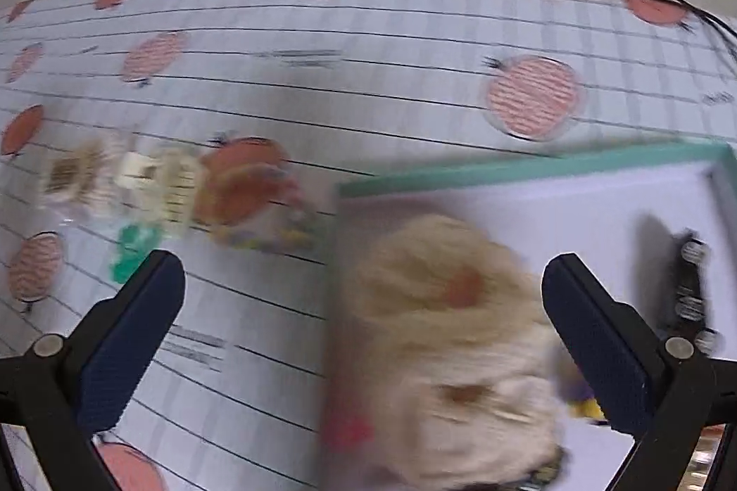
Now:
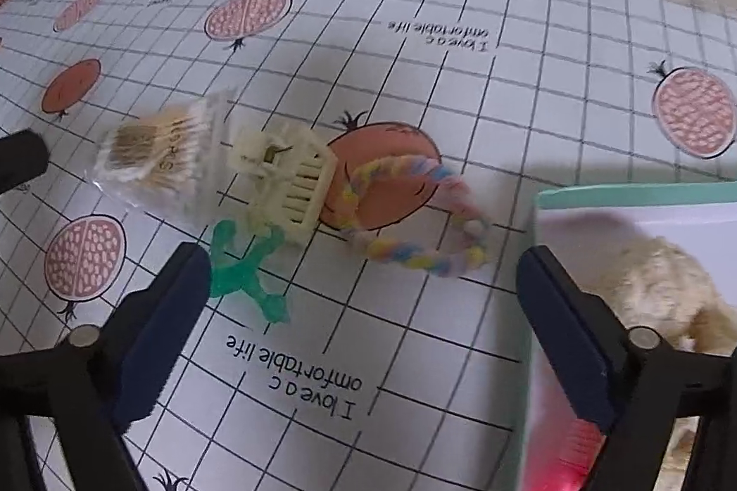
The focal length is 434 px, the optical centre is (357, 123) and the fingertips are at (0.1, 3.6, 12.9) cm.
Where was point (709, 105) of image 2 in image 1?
[547, 89]
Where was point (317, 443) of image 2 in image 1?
[196, 391]
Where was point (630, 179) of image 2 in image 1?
[451, 166]
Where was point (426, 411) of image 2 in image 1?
[267, 363]
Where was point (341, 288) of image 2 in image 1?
[206, 269]
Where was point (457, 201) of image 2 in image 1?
[292, 196]
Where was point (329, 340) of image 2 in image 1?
[198, 309]
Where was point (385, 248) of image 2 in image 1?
[237, 237]
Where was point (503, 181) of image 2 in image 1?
[334, 177]
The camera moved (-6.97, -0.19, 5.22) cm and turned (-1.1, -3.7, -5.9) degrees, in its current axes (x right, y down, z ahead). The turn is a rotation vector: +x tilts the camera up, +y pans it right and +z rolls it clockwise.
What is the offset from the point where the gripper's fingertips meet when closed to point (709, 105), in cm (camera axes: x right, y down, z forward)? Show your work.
Match in image 1: (547, 89)
Lens distortion: too large to triangulate
Depth ~ 20.2 cm
Right of the camera ~ 21.7 cm
Down from the camera ~ -1.2 cm
From the fingertips = (right, down, depth) - fingertips = (21.7, -1.2, 20.2) - (0.1, 3.6, 12.9) = (21.6, -4.8, 7.3) cm
Would the fingertips close on that exact spot? no
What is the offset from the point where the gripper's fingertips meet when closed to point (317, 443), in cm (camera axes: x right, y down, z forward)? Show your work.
Match in image 1: (196, 391)
Lens distortion: too large to triangulate
Depth ~ 13.8 cm
Right of the camera ~ -1.6 cm
Down from the camera ~ 12.8 cm
From the fingertips = (right, down, depth) - fingertips = (-1.6, 12.8, 13.8) - (0.1, 3.6, 12.9) = (-1.7, 9.2, 0.9) cm
Would the fingertips close on that exact spot? no
